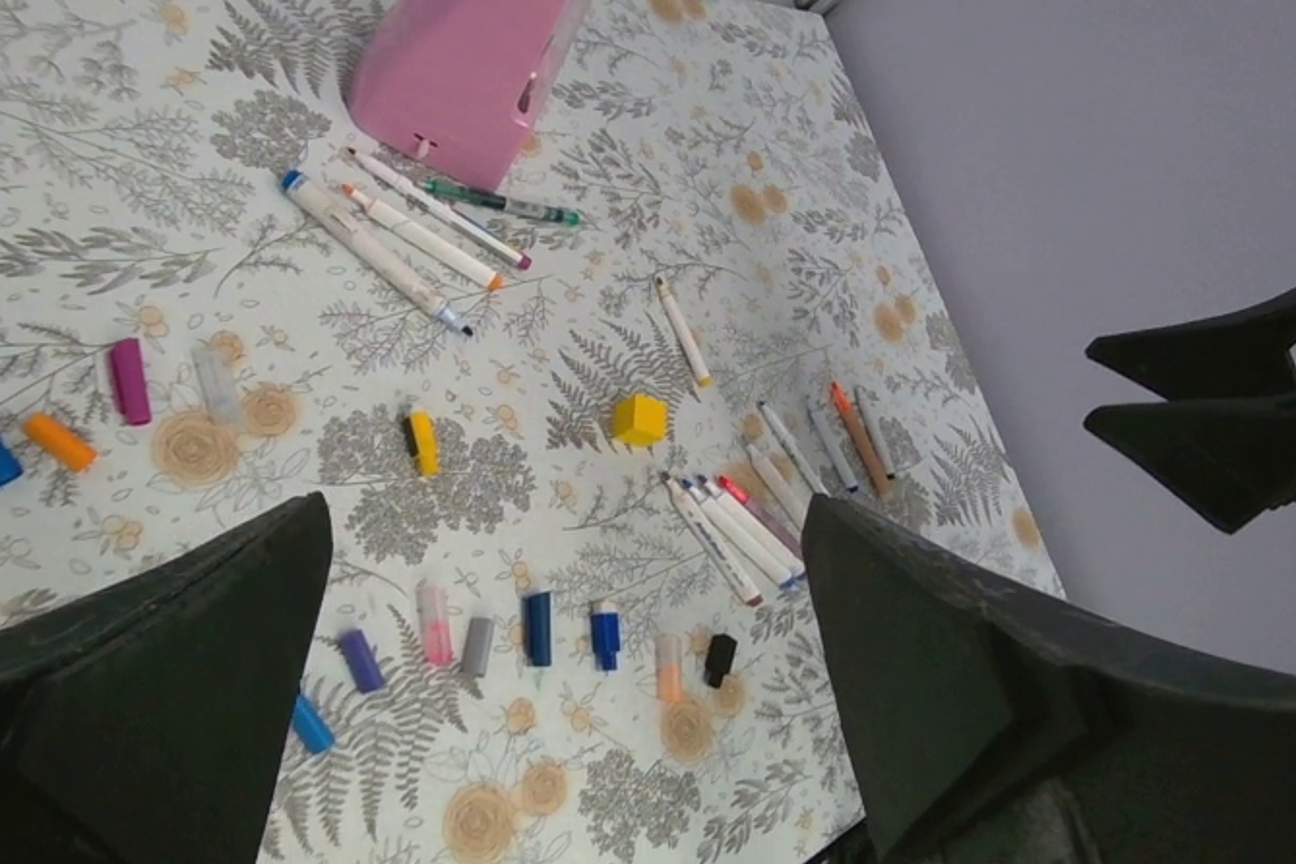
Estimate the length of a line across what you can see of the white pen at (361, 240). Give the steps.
Physical span ≈ 13.8 cm
Edges: (284, 175), (470, 333)
Apparent span = √((470 - 284)² + (333 - 175)²) = 244 px
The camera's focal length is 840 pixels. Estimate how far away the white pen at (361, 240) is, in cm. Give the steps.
Distance from the camera = focal length · physical span / apparent span = 840 · 13.8 / 244 = 47.5 cm
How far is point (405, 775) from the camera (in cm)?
41.3
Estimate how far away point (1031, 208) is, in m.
0.792
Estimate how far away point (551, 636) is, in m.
0.472
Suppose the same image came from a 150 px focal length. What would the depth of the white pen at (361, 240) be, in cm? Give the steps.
Distance from the camera = focal length · physical span / apparent span = 150 · 13.8 / 244 = 8.5 cm
